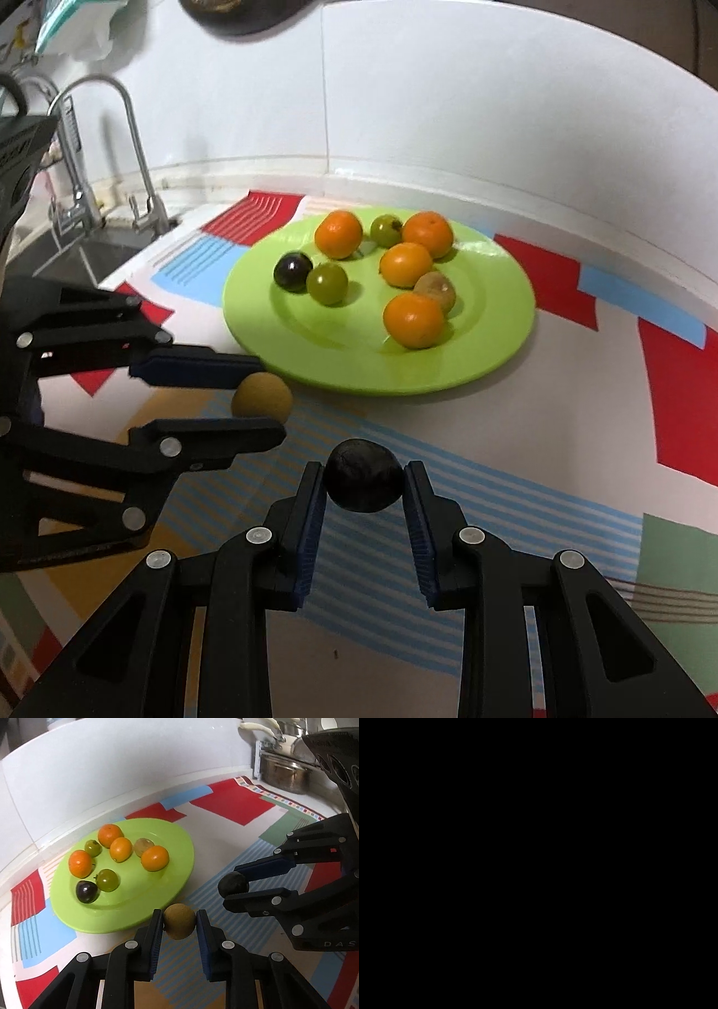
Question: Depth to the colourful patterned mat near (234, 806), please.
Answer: I'd estimate 34.0cm.

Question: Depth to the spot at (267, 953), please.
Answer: I'd estimate 12.1cm.

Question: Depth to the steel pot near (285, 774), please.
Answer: I'd estimate 40.7cm.

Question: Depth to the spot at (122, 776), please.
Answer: I'd estimate 27.8cm.

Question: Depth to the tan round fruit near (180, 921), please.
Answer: I'd estimate 11.0cm.

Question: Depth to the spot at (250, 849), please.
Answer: I'd estimate 23.0cm.

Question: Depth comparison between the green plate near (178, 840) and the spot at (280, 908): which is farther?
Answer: The green plate near (178, 840) is farther.

